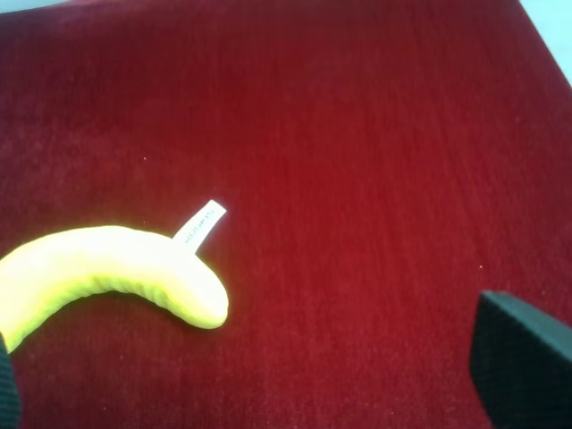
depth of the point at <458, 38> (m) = 0.525
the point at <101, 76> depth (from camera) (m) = 0.519
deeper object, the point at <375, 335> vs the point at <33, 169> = point at <33, 169>
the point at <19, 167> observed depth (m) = 0.464
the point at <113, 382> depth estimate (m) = 0.360
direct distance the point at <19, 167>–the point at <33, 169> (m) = 0.013
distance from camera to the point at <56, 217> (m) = 0.434
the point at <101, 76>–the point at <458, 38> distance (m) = 0.339
